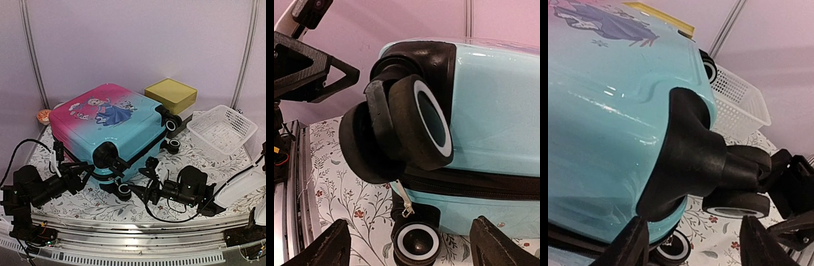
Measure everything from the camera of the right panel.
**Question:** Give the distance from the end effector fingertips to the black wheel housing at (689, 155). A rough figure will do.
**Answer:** 4 cm in a straight line.

